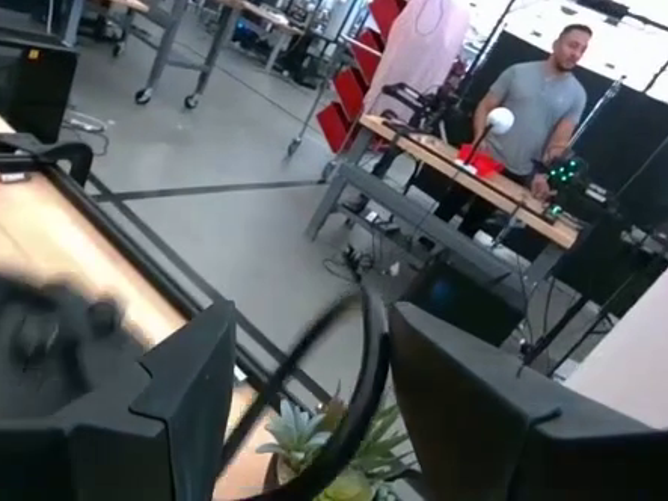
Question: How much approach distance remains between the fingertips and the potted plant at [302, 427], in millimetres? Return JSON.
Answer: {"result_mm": 226}

